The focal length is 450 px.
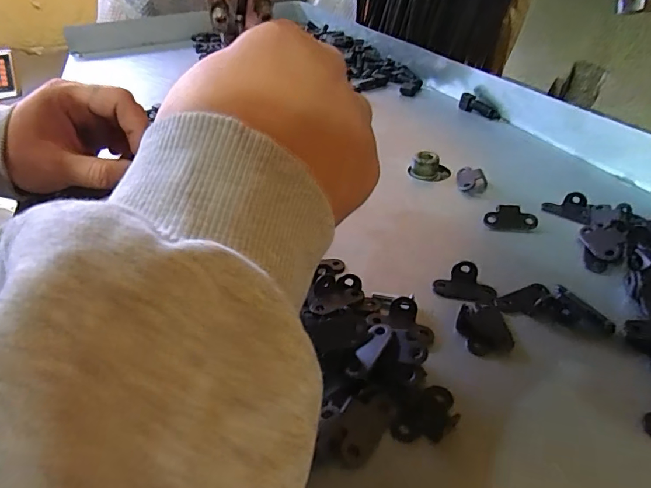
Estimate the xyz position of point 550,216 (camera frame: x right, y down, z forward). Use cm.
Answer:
(13.5, -1.6, 28.1)

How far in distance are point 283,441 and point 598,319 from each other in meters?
0.17

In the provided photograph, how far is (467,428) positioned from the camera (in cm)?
16.7

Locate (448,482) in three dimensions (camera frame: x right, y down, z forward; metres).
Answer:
(0.040, 0.079, 0.151)

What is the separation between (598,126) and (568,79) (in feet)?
0.20

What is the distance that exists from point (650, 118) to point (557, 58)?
0.10 metres

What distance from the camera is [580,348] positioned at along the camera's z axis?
19.8 centimetres

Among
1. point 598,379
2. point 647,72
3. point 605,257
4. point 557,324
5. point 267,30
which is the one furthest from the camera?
point 647,72

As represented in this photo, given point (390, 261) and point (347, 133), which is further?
point (390, 261)

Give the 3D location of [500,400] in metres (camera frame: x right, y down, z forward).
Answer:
(0.067, 0.060, 0.177)

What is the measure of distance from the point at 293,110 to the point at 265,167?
1.03 inches

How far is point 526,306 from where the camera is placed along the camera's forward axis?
215 millimetres

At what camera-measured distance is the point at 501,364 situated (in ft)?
0.62

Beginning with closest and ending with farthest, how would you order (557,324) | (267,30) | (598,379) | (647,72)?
1. (267,30)
2. (598,379)
3. (557,324)
4. (647,72)

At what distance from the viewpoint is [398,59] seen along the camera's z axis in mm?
526

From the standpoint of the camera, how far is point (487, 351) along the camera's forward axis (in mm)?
195

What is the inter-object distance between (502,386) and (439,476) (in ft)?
0.15

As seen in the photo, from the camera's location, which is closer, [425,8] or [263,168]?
[263,168]

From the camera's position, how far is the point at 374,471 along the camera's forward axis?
0.504 feet

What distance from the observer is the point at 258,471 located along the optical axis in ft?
0.32

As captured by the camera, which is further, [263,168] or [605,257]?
[605,257]

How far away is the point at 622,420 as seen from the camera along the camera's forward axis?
17.0cm

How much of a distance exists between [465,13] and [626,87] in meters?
0.98
